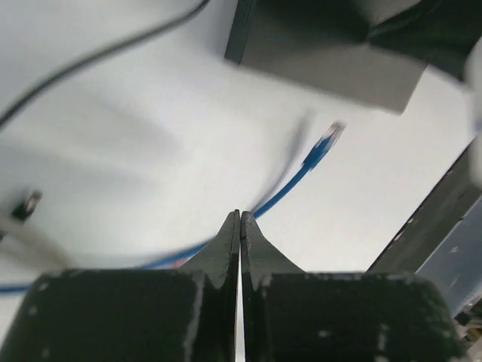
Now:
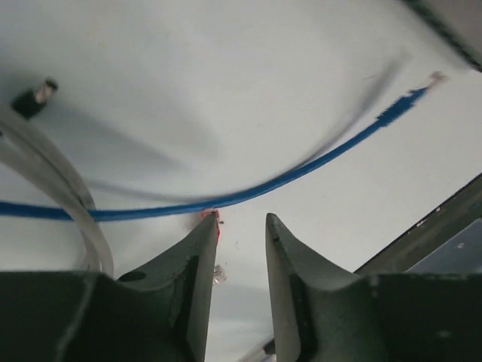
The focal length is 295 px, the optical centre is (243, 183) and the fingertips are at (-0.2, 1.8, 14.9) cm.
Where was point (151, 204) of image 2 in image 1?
[131, 264]
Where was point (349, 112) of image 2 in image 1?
[280, 162]
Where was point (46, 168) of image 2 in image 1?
[39, 256]
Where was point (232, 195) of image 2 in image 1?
[192, 248]
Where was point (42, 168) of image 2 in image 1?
[36, 257]
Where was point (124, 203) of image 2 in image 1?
[110, 265]
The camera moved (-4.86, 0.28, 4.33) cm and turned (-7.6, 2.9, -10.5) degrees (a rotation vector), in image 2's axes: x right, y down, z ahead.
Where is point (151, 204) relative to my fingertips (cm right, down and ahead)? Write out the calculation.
Same point in image 1: (131, 264)
Lens distortion: small
Corrected for the turn = (131, 264) rotated by (7.6, -2.9, 10.5) degrees = (107, 202)
Parallax in x = 107 - 151 = -44 px
Pixels from centre = 107 - 243 = -136 px
Depth = (focal length · move right - pixels from centre · move ahead) / parallax = (295 · (-4.86) - (-136) · 4.33) / (-44) = (-1433.7 - (-588.88)) / (-44) = -844.82 / (-44) = 19.2 cm
Right of the camera = (x - centre x) · depth / focal length = (151 - 243) · 19.2 / 295 = -6.0 cm
Down from the camera = (y - centre y) · depth / focal length = (204 - 183) · 19.2 / 295 = 1.4 cm
Offset = (right, down, depth) - fingertips = (-6.0, 1.4, 19.2) - (-0.2, 1.8, 14.9) = (-5.8, -0.4, 4.3) cm
If I closed now, would that point be between the fingertips? no
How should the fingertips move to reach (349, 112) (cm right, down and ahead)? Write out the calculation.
Same point in image 1: (280, 162)
Lens distortion: small
Corrected for the turn = (280, 162) rotated by (7.6, -2.9, 10.5) degrees = (272, 128)
Parallax in x = 272 - 349 = -77 px
Pixels from centre = 272 - 243 = 29 px
Depth = (focal length · move right - pixels from centre · move ahead) / parallax = (295 · (-4.86) - 29 · 4.33) / (-77) = (-1433.7 - 125.57) / (-77) = -1559.27 / (-77) = 20.3 cm
Right of the camera = (x - centre x) · depth / focal length = (349 - 243) · 20.3 / 295 = 7.3 cm
Down from the camera = (y - centre y) · depth / focal length = (112 - 183) · 20.3 / 295 = -4.9 cm
Offset = (right, down, depth) - fingertips = (7.3, -4.9, 20.3) - (-0.2, 1.8, 14.9) = (7.5, -6.7, 5.4) cm
If I closed now, would that point be between the fingertips? no
